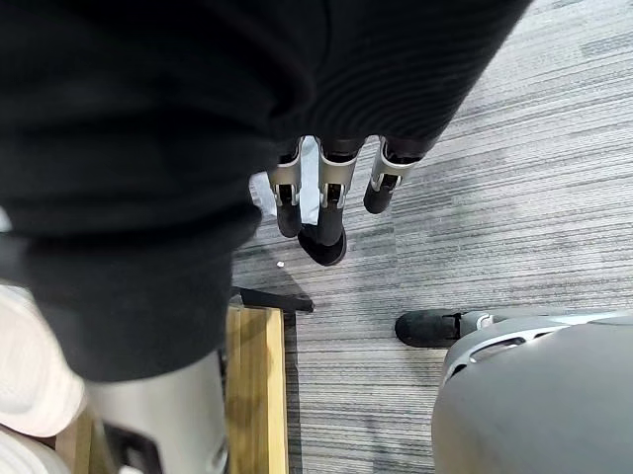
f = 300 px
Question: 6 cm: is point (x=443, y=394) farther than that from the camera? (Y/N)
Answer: Y

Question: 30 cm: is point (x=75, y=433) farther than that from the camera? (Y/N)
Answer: N

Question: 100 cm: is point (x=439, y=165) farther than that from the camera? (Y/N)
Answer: N

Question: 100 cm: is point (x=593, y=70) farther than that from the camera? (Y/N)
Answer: N

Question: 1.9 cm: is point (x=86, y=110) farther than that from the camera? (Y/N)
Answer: Y

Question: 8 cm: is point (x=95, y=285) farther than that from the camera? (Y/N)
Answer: N

